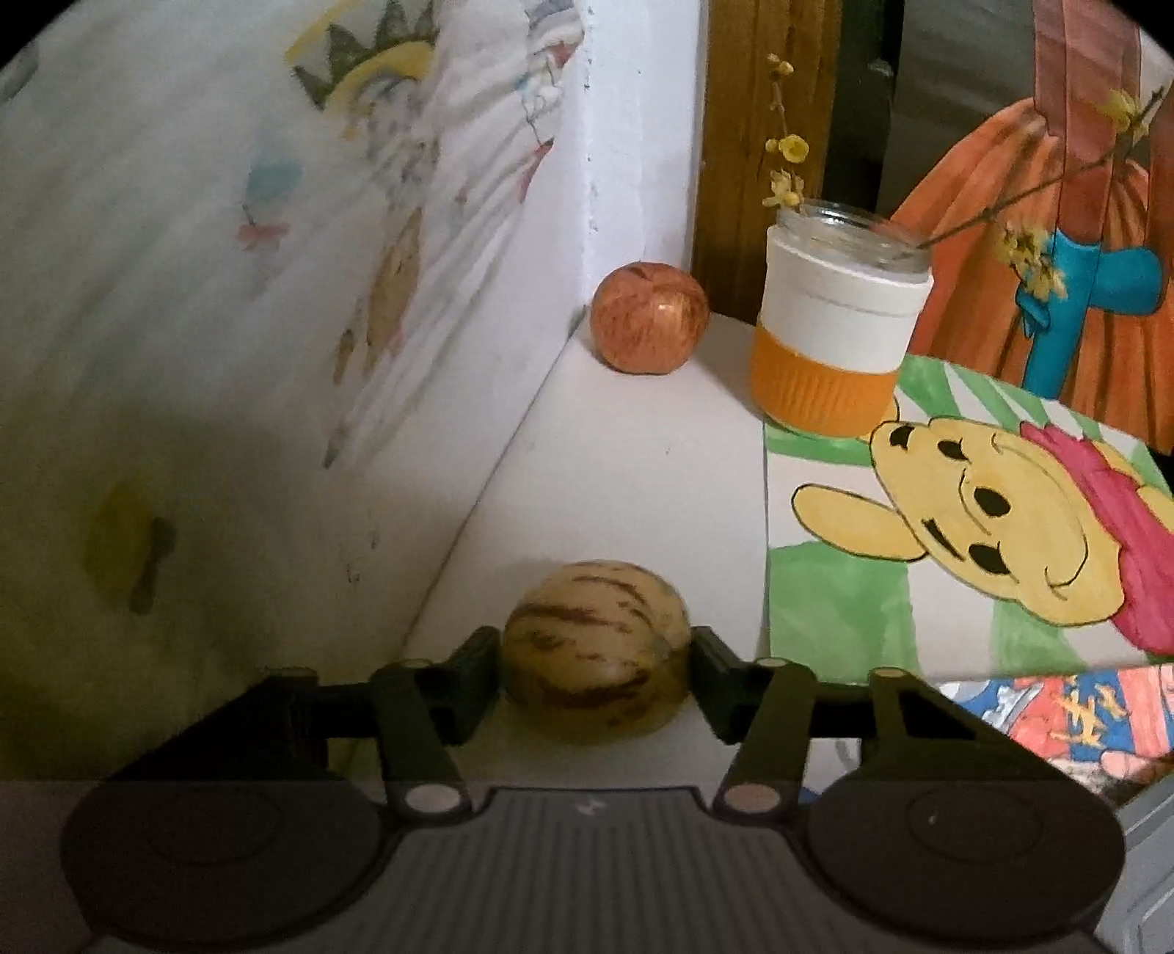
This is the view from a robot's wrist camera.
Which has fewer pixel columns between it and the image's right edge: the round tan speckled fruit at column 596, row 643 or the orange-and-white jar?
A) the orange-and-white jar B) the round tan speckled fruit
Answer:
A
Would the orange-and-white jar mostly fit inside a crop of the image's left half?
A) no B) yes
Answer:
A
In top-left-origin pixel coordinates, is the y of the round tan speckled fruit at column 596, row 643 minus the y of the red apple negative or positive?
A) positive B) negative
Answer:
A
